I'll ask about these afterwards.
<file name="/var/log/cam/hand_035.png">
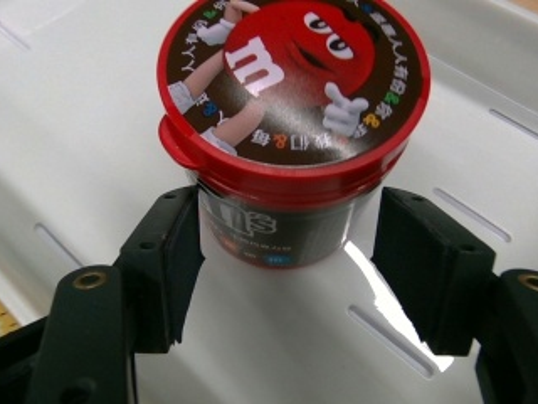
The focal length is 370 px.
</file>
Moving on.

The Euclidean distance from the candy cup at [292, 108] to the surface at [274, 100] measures 0.005 m.
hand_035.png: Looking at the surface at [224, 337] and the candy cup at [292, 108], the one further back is the surface at [224, 337].
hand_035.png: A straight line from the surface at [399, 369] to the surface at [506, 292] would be 0.074 m long.
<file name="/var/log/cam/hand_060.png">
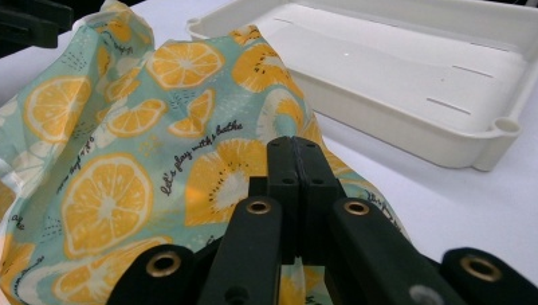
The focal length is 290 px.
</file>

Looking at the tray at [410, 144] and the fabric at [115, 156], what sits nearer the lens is the fabric.
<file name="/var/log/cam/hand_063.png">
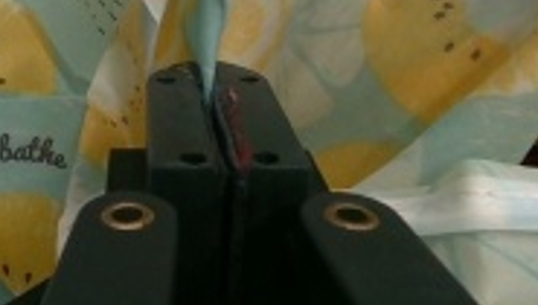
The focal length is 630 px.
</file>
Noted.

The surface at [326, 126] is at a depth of 0.106 m.
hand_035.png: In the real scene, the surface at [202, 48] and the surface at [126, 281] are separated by 0.063 m, point to point.
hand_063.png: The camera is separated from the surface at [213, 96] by 0.095 m.
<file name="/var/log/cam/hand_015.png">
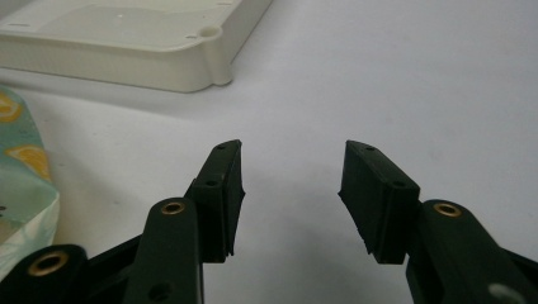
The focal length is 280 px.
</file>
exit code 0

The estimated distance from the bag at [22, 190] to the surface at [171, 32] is 0.192 m.
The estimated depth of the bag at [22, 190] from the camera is 0.101 m.
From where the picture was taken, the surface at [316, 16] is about 0.244 m away.
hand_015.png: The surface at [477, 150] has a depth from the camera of 0.142 m.
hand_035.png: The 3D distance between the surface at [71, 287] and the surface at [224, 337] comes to 0.075 m.
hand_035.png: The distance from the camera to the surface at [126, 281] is 0.070 m.
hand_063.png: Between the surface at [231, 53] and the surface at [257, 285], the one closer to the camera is the surface at [257, 285].
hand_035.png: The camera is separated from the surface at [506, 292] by 0.066 m.
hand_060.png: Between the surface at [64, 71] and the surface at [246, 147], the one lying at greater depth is the surface at [64, 71].
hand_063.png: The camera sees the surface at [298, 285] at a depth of 0.076 m.
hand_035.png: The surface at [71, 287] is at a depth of 0.064 m.
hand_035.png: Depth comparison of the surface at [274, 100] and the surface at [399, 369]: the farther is the surface at [399, 369].
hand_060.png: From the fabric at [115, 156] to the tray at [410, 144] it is 0.194 m.
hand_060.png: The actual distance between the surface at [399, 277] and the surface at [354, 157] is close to 0.178 m.
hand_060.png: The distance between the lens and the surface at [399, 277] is 0.051 m.
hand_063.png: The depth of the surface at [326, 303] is 0.068 m.
